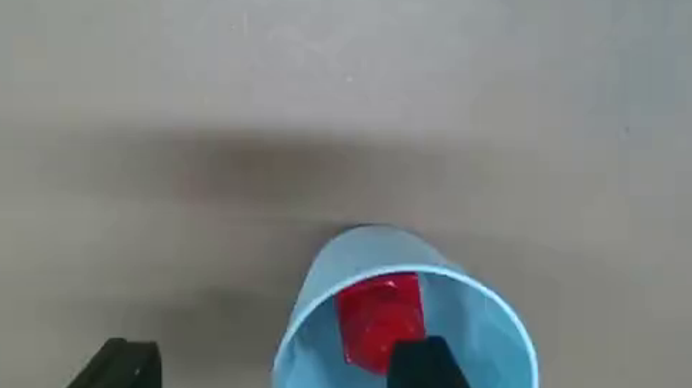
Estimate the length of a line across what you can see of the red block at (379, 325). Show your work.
Actual size ≈ 2.8 cm
Edge pixels: (341, 331), (423, 319)
Size in the image = sqrt((423 - 341)^2 + (331 - 319)^2) = 83 px
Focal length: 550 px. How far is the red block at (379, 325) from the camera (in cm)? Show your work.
Depth = focal length * actual size / size in the image = 550 * 2.8 / 83 = 18.6 cm
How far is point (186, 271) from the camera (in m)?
0.23
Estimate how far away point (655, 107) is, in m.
0.23
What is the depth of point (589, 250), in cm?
23.7
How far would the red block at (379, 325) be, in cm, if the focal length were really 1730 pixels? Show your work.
Depth = focal length * actual size / size in the image = 1730 * 2.8 / 83 = 58.4 cm
